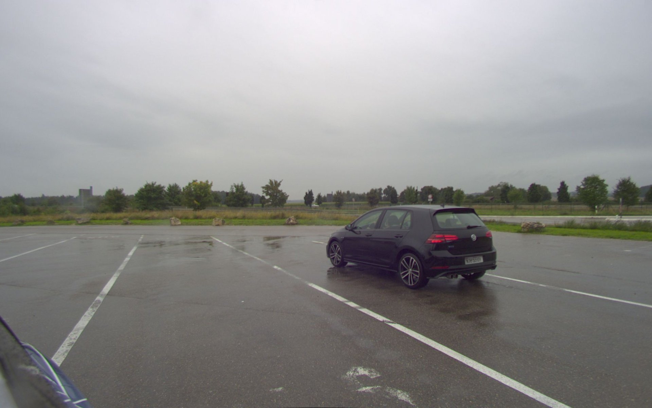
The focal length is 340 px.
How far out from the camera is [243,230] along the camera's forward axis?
2354cm

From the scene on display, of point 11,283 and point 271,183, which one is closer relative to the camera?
point 11,283

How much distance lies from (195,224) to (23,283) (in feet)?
72.0

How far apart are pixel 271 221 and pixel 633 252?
75.2 feet

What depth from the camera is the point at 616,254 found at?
28.9ft

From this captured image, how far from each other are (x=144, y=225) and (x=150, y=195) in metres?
50.2

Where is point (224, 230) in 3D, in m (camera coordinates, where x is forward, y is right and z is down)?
(23.48, -6.69, 1.86)

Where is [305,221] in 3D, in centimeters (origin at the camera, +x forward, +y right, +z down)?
(2680, -126, 144)

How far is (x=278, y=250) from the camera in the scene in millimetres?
12103

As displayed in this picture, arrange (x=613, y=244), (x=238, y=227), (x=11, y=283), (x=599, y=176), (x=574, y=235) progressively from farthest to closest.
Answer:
(x=599, y=176), (x=238, y=227), (x=574, y=235), (x=613, y=244), (x=11, y=283)

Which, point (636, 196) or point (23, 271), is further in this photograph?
point (636, 196)

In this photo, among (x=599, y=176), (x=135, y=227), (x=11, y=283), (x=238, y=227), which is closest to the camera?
(x=11, y=283)

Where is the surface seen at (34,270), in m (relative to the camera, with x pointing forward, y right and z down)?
(8.55, -7.24, 1.65)

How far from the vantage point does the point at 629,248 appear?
9.55 metres

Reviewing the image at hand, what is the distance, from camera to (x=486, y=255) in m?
5.47

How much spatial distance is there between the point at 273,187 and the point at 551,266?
2872 inches

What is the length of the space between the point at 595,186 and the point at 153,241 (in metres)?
49.0

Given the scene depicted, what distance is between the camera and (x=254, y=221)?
93.3 ft

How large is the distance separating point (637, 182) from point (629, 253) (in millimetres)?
73109

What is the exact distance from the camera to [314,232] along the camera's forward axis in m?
19.9

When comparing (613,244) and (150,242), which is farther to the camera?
(150,242)

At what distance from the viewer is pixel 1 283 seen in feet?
23.4

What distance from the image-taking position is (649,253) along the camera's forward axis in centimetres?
863
